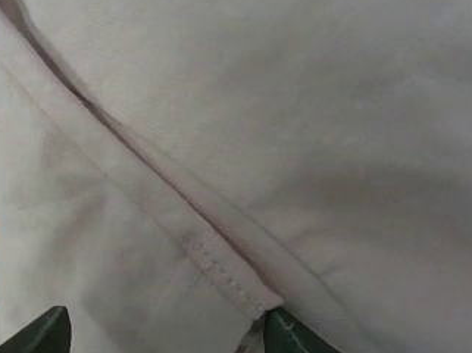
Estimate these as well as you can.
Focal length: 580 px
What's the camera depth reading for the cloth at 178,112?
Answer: 14.4 centimetres.
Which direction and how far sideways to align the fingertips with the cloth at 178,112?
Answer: Right: 0.3 centimetres.
